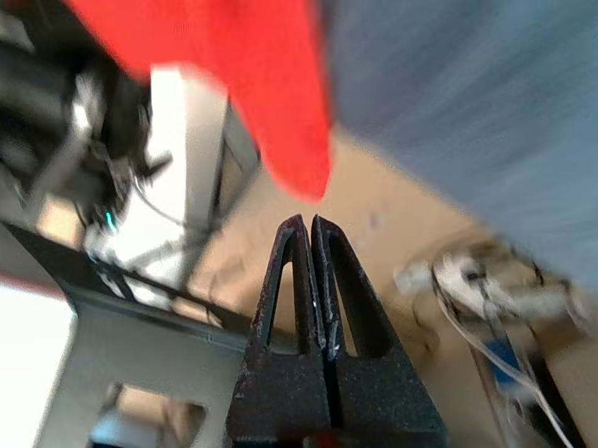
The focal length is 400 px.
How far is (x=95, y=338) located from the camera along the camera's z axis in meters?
0.183

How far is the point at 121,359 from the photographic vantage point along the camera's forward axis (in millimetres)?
195

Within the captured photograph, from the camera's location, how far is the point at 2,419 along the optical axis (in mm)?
187

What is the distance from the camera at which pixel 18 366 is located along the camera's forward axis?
175 mm

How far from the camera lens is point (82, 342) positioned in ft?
0.594

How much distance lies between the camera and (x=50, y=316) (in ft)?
0.555

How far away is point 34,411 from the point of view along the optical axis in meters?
0.190

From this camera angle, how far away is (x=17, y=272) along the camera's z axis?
0.170 metres

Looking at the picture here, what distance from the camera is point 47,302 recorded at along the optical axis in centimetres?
16.7
